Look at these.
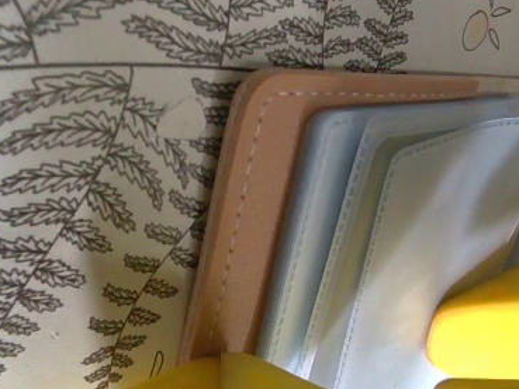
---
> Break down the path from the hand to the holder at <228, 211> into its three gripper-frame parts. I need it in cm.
right 0.1 centimeters, up 3.4 centimeters, back 0.0 centimeters
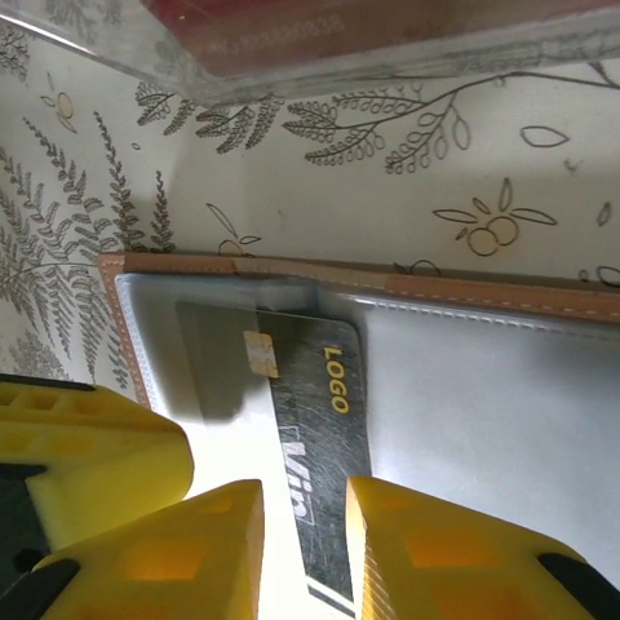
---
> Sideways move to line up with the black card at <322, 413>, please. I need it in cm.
right 0.5 centimeters
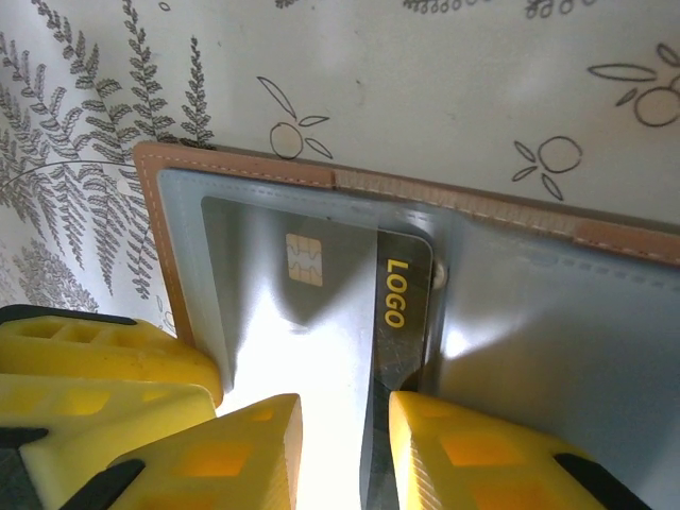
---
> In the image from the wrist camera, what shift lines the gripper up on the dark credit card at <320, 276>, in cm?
left 0.6 centimeters, up 2.9 centimeters
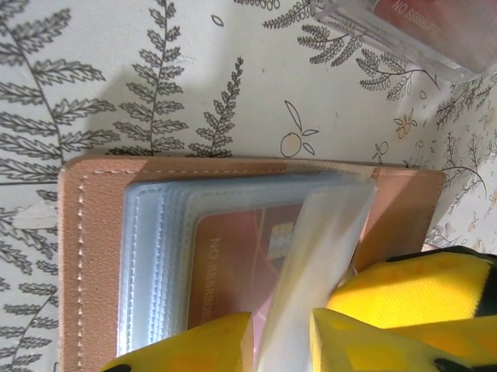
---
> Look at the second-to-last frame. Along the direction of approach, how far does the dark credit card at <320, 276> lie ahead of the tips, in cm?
approx. 1.1 centimeters
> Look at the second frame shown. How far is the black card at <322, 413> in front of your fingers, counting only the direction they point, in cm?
approx. 3.1 centimeters
